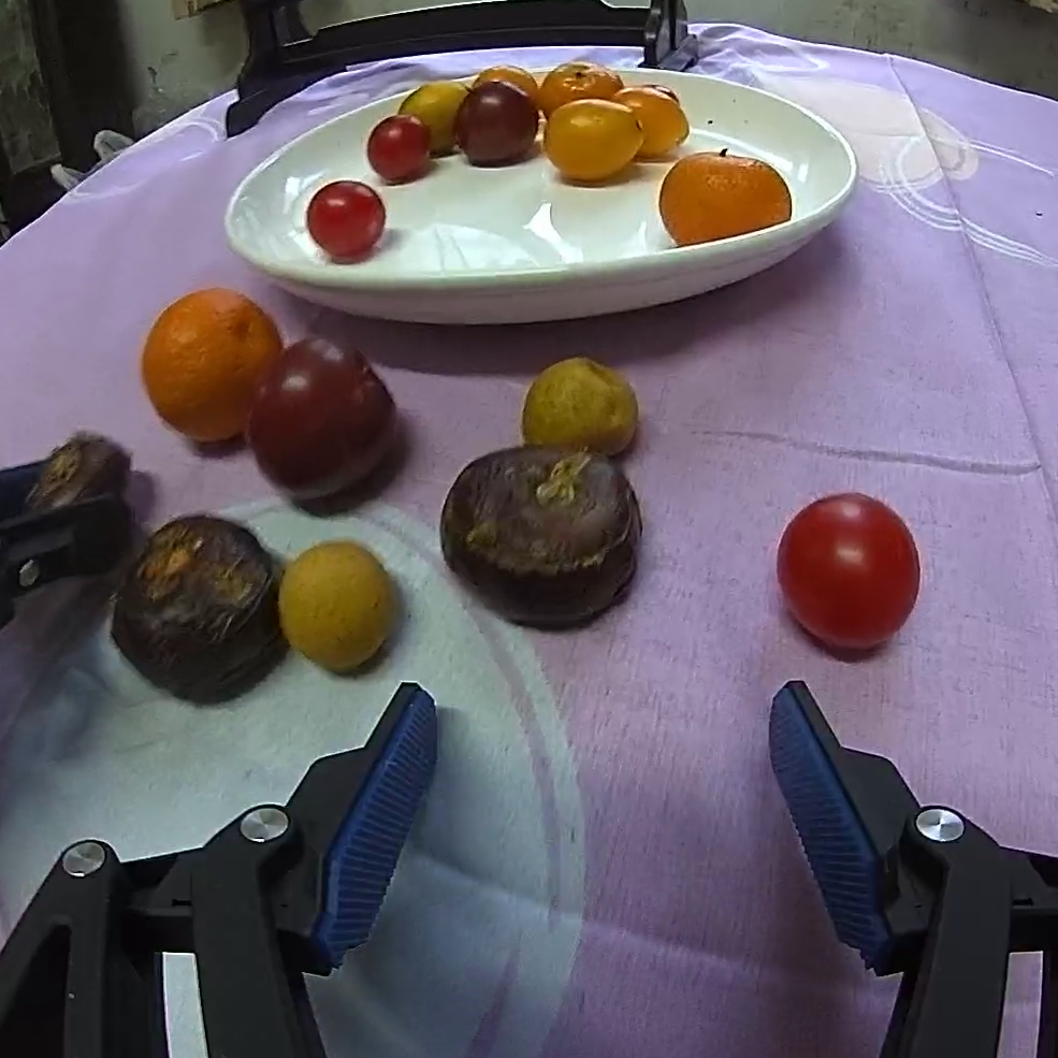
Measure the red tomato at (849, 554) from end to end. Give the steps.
True span ≈ 3.2 cm
Edges: (849, 492), (849, 653)
Span in the image = 653 − 492 = 161 px
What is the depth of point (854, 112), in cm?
31.4
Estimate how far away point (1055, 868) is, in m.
0.067
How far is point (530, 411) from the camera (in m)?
0.155
